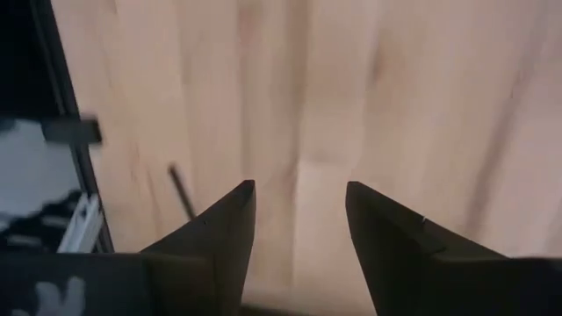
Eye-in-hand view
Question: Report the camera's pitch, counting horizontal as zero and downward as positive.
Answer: 66°

